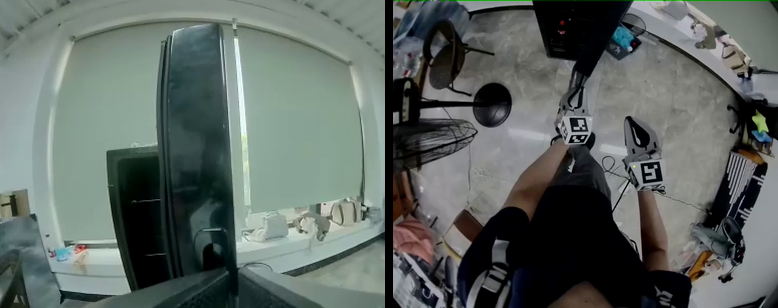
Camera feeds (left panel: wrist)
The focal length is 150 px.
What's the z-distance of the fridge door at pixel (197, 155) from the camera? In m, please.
0.109
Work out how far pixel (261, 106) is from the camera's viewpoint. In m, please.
1.298
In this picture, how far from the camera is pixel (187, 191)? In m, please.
0.106
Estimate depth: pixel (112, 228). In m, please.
1.158
